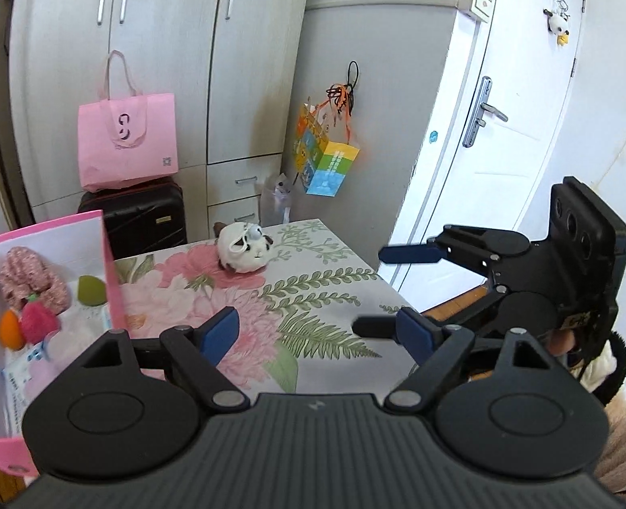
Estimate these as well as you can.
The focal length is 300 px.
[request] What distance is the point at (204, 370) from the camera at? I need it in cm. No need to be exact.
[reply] 7 centimetres
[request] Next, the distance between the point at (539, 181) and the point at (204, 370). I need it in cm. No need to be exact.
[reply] 162 centimetres
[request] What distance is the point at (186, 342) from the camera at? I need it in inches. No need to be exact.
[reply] 3 inches
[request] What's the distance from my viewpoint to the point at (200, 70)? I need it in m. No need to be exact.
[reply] 0.80 metres
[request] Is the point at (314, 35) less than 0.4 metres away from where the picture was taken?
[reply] no
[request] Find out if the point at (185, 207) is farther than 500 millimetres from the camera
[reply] yes
